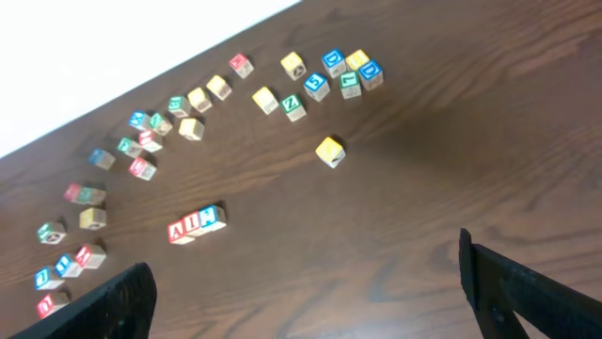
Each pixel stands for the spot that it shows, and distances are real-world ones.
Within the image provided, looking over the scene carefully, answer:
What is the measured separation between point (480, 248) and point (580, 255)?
1.257ft

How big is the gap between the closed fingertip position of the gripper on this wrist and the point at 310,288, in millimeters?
359

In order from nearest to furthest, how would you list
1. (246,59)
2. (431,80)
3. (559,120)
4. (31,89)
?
(559,120)
(431,80)
(246,59)
(31,89)

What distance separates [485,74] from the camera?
0.458 metres

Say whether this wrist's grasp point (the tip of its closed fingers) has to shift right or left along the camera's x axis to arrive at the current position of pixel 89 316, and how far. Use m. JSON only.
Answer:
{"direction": "left", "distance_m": 0.047}

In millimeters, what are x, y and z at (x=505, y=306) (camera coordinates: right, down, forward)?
(54, 36, 78)

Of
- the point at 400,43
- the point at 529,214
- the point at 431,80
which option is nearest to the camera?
the point at 529,214

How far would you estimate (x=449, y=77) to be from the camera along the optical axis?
474 mm

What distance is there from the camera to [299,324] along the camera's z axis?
41.5cm

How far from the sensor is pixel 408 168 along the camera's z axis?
443 millimetres

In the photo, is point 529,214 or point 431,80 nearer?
point 529,214

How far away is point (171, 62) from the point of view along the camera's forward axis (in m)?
0.662

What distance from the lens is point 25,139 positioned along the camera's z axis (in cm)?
73.7

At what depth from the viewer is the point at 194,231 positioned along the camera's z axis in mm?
483

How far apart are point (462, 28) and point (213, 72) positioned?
468mm

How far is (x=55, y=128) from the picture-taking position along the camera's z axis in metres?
0.731

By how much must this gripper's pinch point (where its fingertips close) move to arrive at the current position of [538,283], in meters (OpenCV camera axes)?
(0.053, -0.009, -0.028)

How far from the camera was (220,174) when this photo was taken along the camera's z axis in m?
0.539

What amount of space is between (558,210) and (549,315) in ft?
1.329

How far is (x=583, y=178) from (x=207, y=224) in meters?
0.509

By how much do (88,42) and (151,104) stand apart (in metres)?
0.154

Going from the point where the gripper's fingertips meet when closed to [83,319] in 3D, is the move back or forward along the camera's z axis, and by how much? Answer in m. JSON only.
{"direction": "back", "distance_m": 0.028}

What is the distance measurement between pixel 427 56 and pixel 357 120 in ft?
0.510

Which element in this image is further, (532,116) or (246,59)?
(246,59)

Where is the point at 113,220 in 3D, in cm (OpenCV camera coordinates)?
(-35.3, 10.1, 58.0)

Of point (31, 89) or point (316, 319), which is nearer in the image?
point (316, 319)

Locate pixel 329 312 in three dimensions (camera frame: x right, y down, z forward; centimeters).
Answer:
(4.2, 19.4, 40.9)
